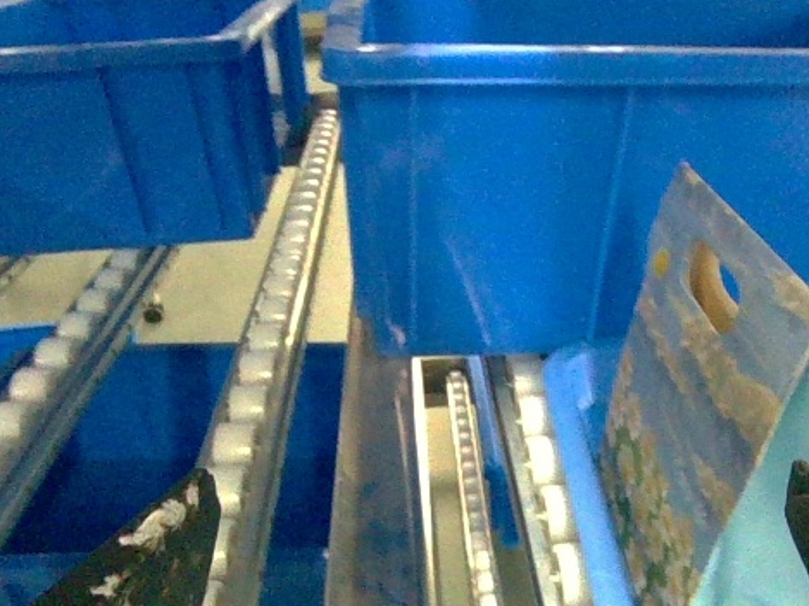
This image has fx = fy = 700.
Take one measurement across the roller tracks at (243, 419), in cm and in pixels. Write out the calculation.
Real size: about 4.4 cm
Edge pixels: (213, 414), (286, 427)
Apparent size = sqrt((286 - 213)^2 + (427 - 414)^2) = 74 px
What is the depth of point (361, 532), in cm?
29.5
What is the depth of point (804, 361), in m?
0.183
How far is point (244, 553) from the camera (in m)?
0.330
